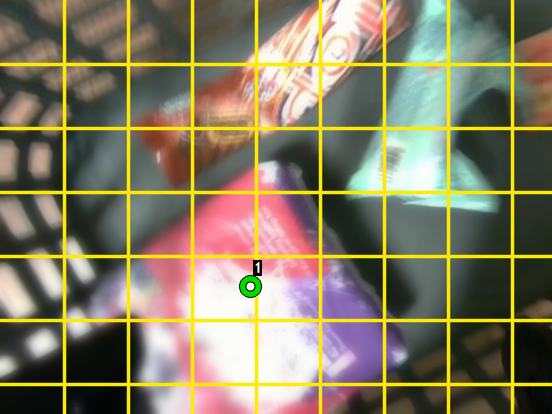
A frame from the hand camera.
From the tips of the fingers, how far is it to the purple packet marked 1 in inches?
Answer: Roughly 3.9 inches.
